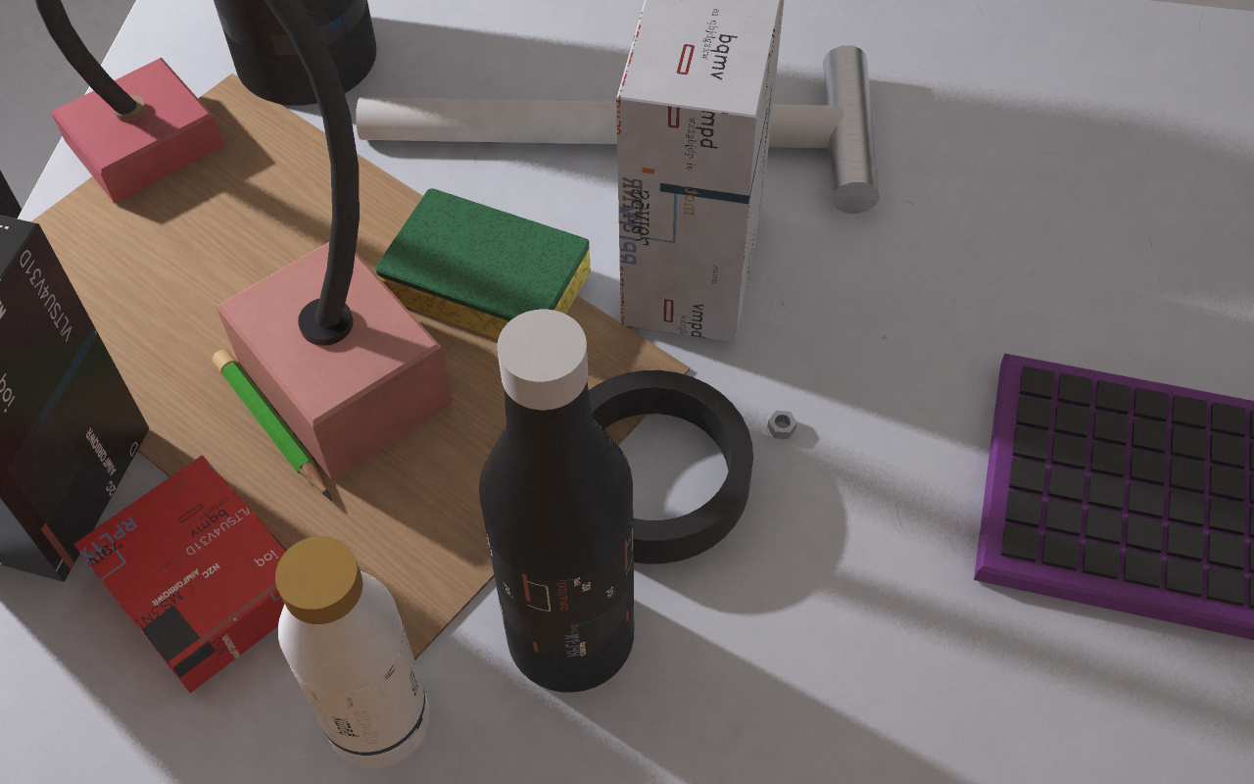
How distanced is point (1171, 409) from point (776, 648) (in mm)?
241

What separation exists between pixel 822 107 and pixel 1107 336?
8.20 inches

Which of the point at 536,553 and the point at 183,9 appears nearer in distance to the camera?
the point at 536,553

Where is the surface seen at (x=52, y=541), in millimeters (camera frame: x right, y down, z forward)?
(-269, 70, 659)

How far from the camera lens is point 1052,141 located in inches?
32.97

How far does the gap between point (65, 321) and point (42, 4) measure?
0.191 metres

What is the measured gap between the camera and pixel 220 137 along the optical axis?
2.720ft

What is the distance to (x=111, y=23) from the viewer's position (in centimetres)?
225.5

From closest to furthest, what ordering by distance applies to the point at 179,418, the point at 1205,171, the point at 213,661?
the point at 213,661
the point at 179,418
the point at 1205,171

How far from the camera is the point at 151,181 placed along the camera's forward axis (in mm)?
817

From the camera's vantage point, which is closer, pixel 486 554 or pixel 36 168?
pixel 486 554

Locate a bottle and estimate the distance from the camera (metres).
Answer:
(558, 513), 0.521 metres

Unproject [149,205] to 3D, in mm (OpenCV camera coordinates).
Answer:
(-275, -108, 812)

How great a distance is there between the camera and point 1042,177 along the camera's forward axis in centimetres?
82.1

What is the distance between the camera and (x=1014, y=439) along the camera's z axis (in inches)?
27.70

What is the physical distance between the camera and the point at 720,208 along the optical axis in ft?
2.190

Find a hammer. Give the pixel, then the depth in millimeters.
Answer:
(599,124), 819 millimeters

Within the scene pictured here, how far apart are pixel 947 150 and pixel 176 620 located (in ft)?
1.655

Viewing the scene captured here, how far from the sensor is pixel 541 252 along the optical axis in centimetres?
75.5
